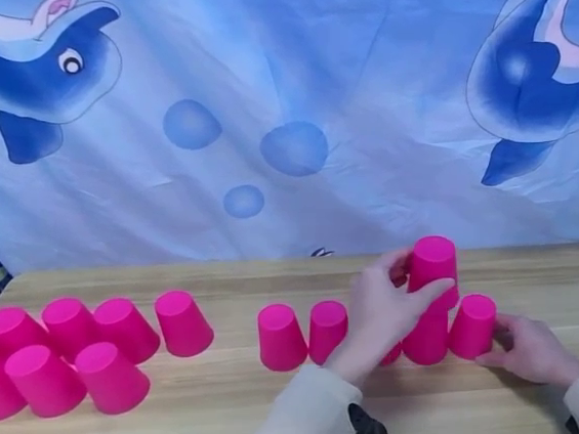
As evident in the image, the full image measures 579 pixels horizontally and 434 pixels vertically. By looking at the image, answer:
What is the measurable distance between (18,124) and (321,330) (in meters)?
0.454

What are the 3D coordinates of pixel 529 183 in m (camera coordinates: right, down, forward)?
(0.328, -0.052, 0.611)

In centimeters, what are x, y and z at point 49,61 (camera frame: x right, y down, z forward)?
(-25.4, -18.6, 57.9)

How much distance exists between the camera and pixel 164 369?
0.632 m

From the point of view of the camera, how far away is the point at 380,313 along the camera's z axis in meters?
0.424

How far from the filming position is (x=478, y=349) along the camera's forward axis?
1.855 feet

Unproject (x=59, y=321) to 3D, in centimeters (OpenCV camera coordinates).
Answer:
(-26.7, 13.9, 61.8)

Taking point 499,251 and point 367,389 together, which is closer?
point 367,389

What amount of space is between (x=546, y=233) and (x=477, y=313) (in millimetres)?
264

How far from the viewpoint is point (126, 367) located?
58.6cm

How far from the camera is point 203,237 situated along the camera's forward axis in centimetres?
76.3

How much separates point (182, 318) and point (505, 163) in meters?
0.469

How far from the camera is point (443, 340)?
0.563m

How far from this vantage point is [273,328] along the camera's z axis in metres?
0.559

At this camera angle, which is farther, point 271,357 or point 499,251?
point 499,251

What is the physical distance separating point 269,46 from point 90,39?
19.3cm

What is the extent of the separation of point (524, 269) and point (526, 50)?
377 mm

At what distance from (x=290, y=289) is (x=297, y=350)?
129 millimetres

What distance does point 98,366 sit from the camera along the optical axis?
555mm

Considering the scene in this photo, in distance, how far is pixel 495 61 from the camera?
510mm

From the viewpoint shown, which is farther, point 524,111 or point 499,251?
point 499,251
